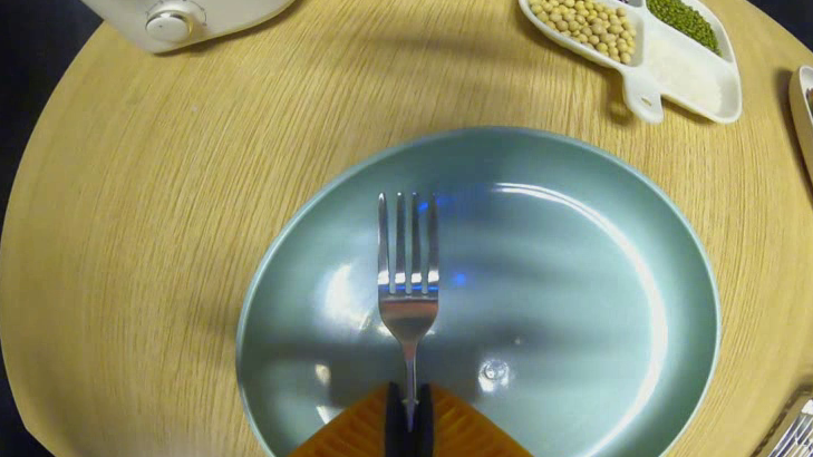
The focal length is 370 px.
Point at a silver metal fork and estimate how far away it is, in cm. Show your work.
Position in the image: (406, 284)
Edge pixels: (379, 311), (437, 311)
Size in the image = 437 − 379 = 58 px
Real size ≈ 2.4 cm
Distance = focal length × real size ÷ size in the image = 370 × 2.4 ÷ 58 = 15.3 cm
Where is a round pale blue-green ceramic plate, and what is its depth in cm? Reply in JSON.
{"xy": [569, 342], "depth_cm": 15.0}
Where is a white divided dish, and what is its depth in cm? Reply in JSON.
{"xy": [674, 69], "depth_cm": 15.8}
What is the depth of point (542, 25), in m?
0.159
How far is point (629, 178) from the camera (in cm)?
13.2
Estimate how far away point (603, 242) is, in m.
0.150
